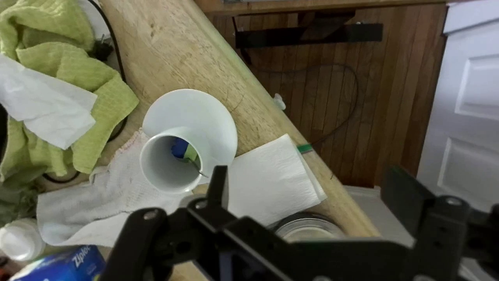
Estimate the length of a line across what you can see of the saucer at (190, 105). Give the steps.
Actual size ≈ 16.0 cm
Opposite edges: (152, 104), (237, 139)
Size in the image = √((237 − 152)² + (139 − 104)²) = 92 px
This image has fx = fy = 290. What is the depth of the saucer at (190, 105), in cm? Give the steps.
Distance = focal length × actual size ÷ size in the image = 290 × 16.0 ÷ 92 = 50.4 cm
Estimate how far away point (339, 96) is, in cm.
144.1
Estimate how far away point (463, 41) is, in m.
1.214
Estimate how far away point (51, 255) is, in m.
0.565
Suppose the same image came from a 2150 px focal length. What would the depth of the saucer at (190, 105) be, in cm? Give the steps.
Distance = focal length × actual size ÷ size in the image = 2150 × 16.0 ÷ 92 = 373.9 cm
